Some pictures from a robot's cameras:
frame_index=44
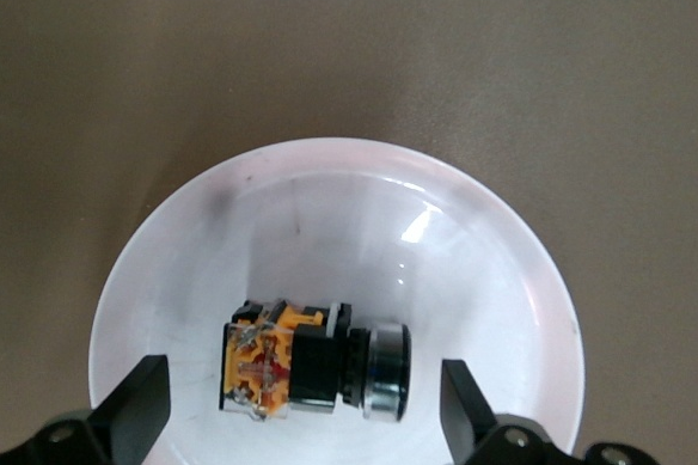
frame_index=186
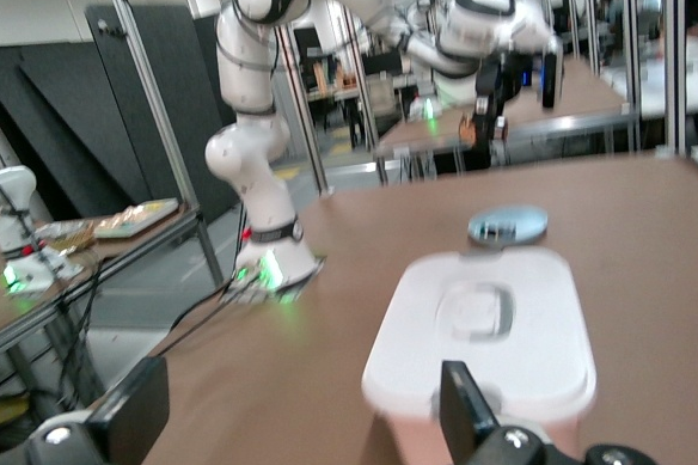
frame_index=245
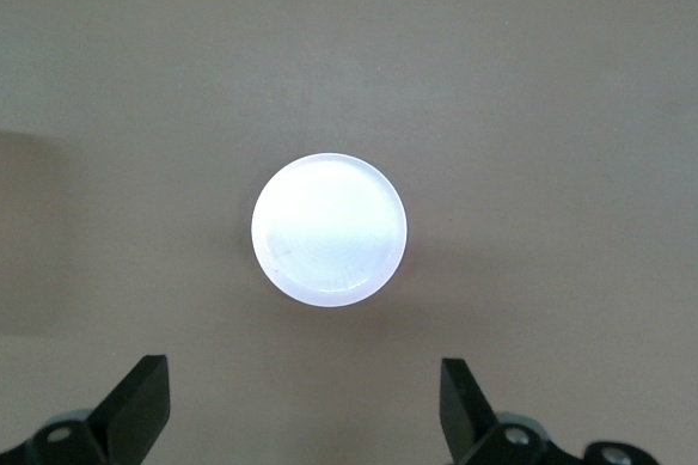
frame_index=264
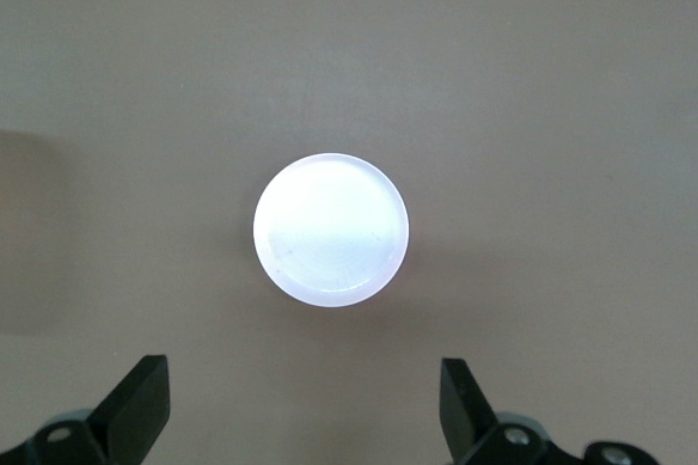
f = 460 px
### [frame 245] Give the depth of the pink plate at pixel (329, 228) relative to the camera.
About 56.9 centimeters from the camera.

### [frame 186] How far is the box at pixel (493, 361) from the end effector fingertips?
The fingertips are 32.1 centimeters from the box at pixel (493, 361).

